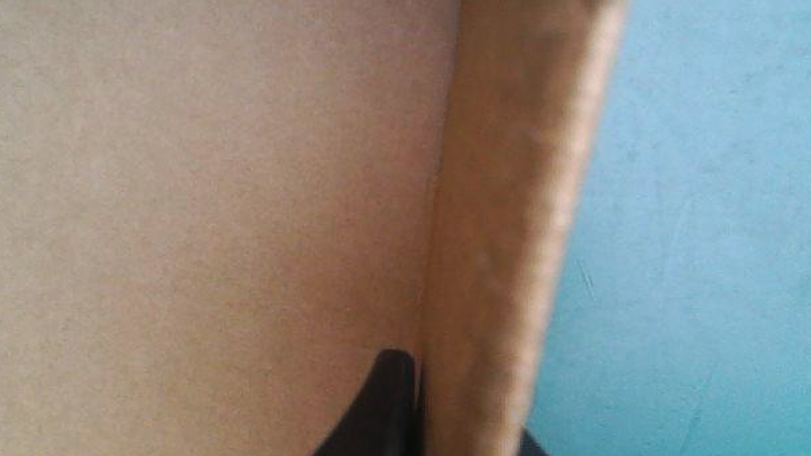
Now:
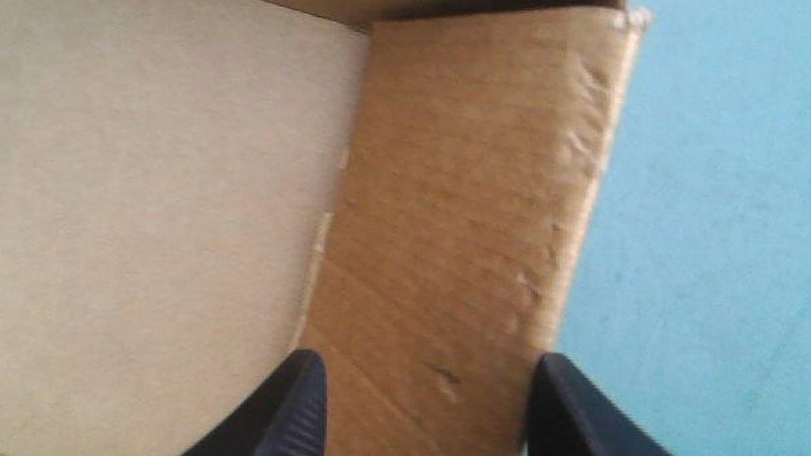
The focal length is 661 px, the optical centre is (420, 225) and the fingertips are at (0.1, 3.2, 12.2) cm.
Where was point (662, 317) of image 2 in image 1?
[689, 198]
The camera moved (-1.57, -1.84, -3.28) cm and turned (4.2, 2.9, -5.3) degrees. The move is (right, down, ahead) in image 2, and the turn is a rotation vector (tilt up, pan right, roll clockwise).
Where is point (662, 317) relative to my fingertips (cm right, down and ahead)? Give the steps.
Match in image 1: (689, 198)
Lens distortion: small
Without the rotation = (689, 198) rotated by (-4.2, -2.9, 5.3) degrees = (650, 269)
Shift in y = 269 − 317 = -48 px
Pixels from centre = 269 − 225 = 44 px
Depth = (focal length × move down − pixels from centre × move ahead) ÷ shift = (661 × (-1.84) − 44 × (-3.28)) ÷ (-48) = (-1216.24 − (-144.32)) ÷ (-48) = -1071.92 ÷ (-48) = 22.3 cm
Right of the camera = (x − centre x) × depth ÷ focal length = (662 − 420) × 22.3 ÷ 661 = 8.2 cm
Down from the camera = (y − centre y) × depth ÷ focal length = (317 − 225) × 22.3 ÷ 661 = 3.1 cm
Offset = (right, down, depth) − fingertips = (8.2, 3.1, 22.3) − (0.1, 3.2, 12.2) = (8.1, -0.1, 10.1) cm
If I closed now, would that point be between the fingertips? no
